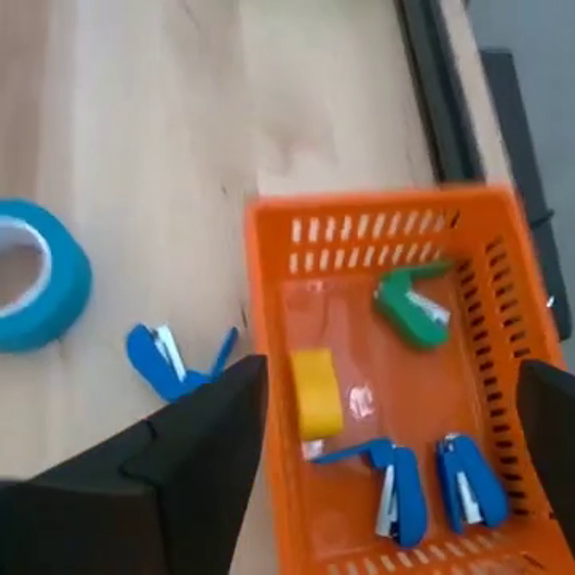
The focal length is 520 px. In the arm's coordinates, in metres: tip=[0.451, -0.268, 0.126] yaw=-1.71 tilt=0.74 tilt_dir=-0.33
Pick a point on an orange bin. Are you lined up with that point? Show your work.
Orange bin: at (513, 345)
Spot straight below the gripper: (324, 429)
Error right in the image ≈ 0.078 m
Error up in the image ≈ 0.035 m
Image right, in the arm's axes = (cos(yaw), sin(yaw)) = (cos(-1.71), sin(-1.71)) = (-0.139, -0.990)
Image up, in the arm's axes = (-sin(yaw), cos(yaw)) = (0.990, -0.139)
Move = error right × image right + error up × image up = 0.078 × (-0.139, -0.990) + 0.035 × (0.990, -0.139) = (0.024, -0.082) m
Goal = tip + move = (0.451, -0.268) + (0.024, -0.082) = (0.475, -0.350) m
Distance to move = √(0.024² + (-0.082)²) = 0.085 m
Lined up (within 0.02 m)? 0.085 ≥ 0.02, so no
